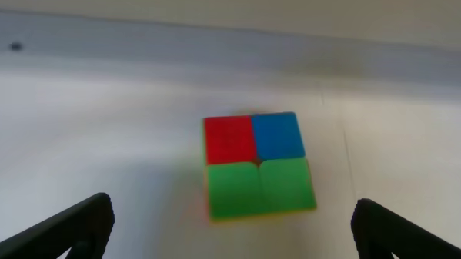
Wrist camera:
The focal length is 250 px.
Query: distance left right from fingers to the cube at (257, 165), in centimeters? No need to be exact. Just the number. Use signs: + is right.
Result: 1
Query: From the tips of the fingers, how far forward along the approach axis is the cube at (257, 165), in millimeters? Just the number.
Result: 29
